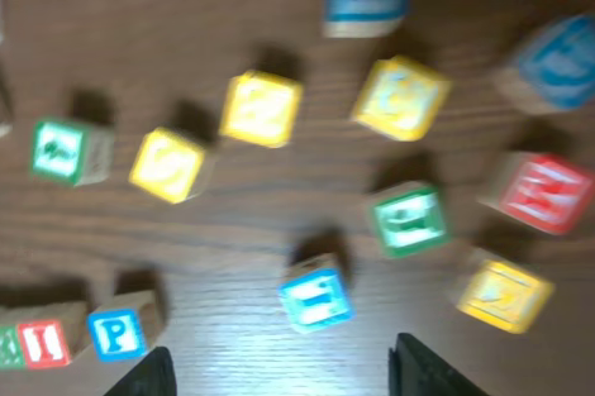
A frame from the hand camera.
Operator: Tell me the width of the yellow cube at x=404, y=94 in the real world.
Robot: It's about 1.4 inches across.
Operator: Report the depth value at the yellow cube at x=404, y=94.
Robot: It's roughly 7.6 inches from the lens.
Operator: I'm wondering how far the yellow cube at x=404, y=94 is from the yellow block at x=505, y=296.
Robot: That's roughly 4.4 inches.
